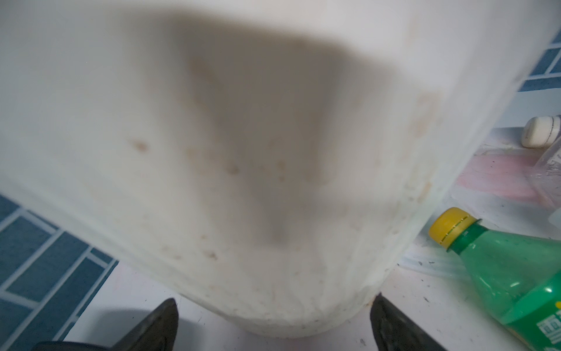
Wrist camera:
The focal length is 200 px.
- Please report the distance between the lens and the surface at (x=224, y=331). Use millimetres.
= 170
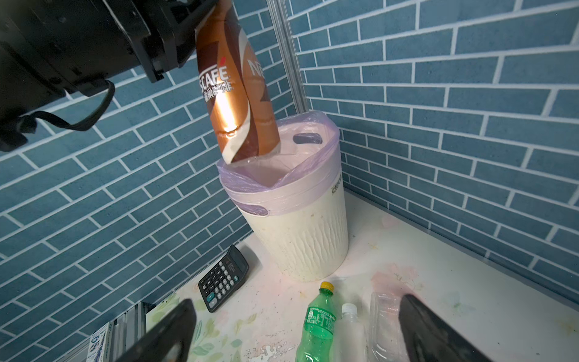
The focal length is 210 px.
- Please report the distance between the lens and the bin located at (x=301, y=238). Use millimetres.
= 422
